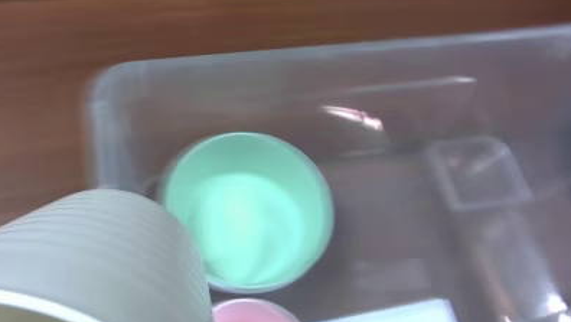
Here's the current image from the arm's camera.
**Question:** Determine whether the point at 211,262 is positioned farther from the camera than the point at 515,240.
**Answer:** no

**Question:** Compare the depth of the point at 114,74 and the point at 114,12; which is closer to the camera?
**Answer:** the point at 114,74

**Question:** Estimate the distance from the camera to the point at 371,156.
**Answer:** 45.0 cm

**Question:** Tell me the distance from the camera to the point at 348,311.
**Answer:** 37.6 cm

**Question:** What's the length of the vector from the point at 515,240 to the point at 371,156?
**Answer:** 14.4 cm

**Question:** Estimate the camera's range to the point at 460,59.
**Answer:** 36.8 cm

**Question:** Please estimate how far the point at 114,74 lies from the point at 460,59.
**Answer:** 24.8 cm

